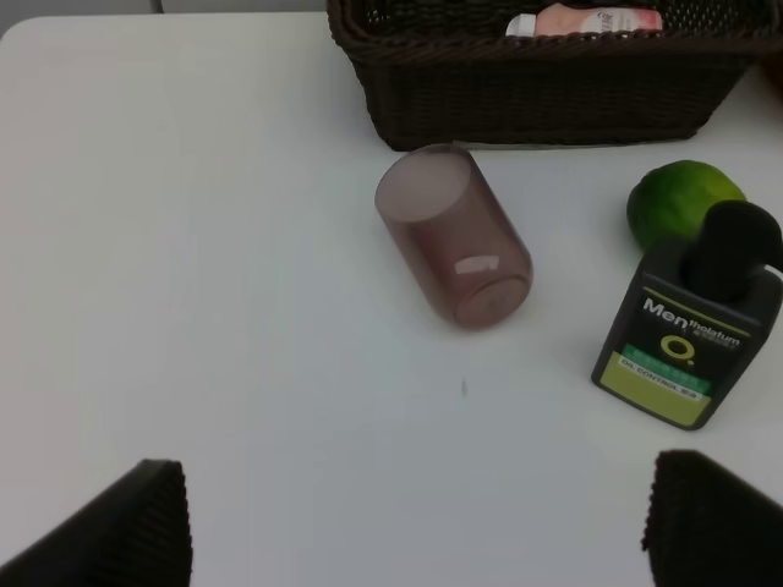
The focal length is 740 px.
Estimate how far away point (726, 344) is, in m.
0.34
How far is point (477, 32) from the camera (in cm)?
58.7
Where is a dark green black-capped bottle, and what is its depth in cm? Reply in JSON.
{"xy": [697, 317], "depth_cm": 33.4}
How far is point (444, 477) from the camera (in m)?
0.39
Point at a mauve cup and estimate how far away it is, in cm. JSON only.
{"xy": [466, 256], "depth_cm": 40.2}
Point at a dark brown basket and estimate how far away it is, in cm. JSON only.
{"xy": [442, 73], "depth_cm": 46.4}
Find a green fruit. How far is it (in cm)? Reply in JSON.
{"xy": [675, 195], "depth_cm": 44.3}
